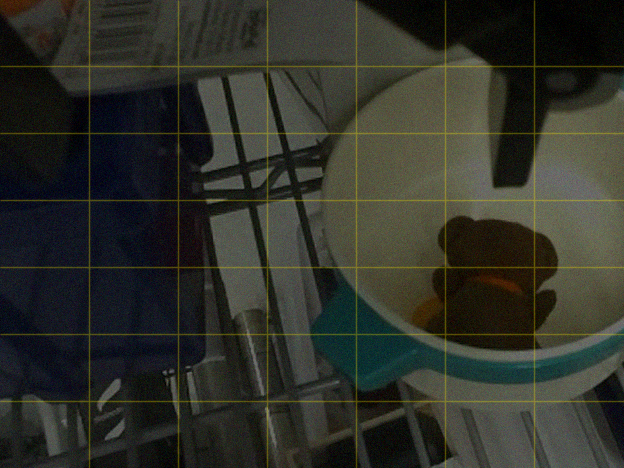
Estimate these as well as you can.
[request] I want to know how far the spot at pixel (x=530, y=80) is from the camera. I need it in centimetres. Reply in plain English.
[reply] It's about 10.9 cm away.
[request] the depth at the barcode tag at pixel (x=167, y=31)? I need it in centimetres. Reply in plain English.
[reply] I'd say 19.4 cm.
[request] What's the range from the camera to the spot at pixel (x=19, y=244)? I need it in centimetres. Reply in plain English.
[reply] Close to 19.3 cm.
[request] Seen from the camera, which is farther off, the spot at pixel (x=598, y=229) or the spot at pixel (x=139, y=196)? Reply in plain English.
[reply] The spot at pixel (x=598, y=229) is the farther one.
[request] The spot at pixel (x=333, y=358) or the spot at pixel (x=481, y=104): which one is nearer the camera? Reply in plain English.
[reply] The spot at pixel (x=333, y=358) is closer to the camera.
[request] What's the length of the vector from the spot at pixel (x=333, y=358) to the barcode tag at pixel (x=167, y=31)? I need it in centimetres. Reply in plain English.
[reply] roughly 10.7 cm
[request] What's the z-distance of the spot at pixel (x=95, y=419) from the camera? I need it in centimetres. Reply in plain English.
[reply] I'd say 77.8 cm.
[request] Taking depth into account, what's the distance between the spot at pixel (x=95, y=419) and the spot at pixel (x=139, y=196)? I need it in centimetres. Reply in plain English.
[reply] 64.4 cm or so.
